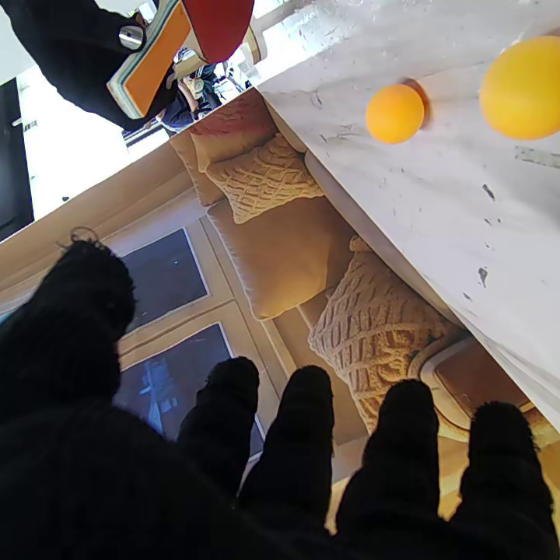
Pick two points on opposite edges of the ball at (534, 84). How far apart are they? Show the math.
True size ≈ 3.8 cm
Edge pixels: (518, 44), (554, 132)
Apparent size = √((554 - 518)² + (132 - 44)²) = 95 px
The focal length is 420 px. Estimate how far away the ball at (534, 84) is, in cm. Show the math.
Depth = focal length · true size / apparent size = 420 · 3.8 / 95 = 16.8 cm
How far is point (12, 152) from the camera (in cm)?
465.9
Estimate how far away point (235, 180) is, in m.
0.89
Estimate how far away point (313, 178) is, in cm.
81.6
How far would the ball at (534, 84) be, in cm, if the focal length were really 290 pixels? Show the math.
Depth = focal length · true size / apparent size = 290 · 3.8 / 95 = 11.6 cm
